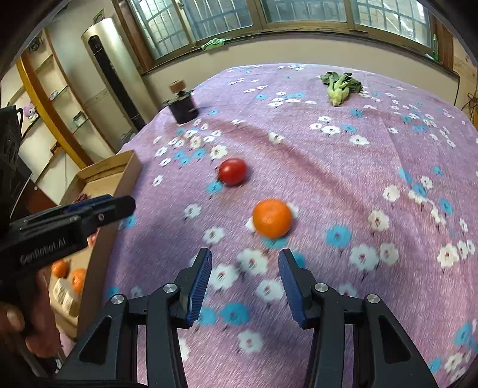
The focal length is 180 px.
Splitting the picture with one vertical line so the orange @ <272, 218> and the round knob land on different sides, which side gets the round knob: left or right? left
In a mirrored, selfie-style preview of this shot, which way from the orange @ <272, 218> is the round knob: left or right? right
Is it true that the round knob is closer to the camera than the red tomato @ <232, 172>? no
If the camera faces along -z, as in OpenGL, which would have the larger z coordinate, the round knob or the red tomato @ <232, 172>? the red tomato
